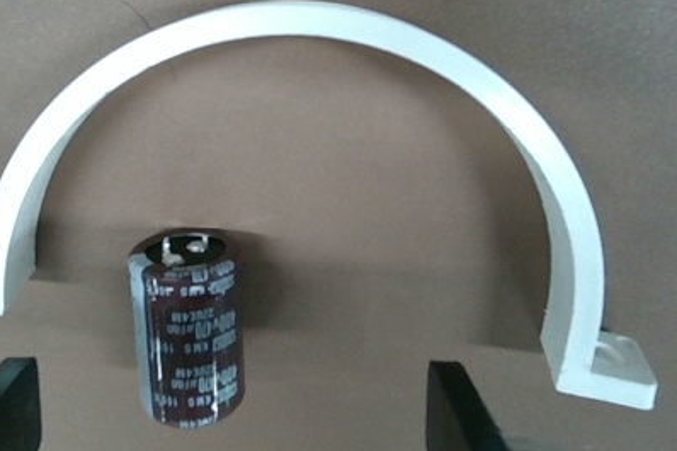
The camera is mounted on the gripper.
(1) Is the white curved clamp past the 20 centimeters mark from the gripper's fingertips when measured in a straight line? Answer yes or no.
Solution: no
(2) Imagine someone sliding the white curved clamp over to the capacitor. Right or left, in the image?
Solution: left
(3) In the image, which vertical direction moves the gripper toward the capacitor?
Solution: up
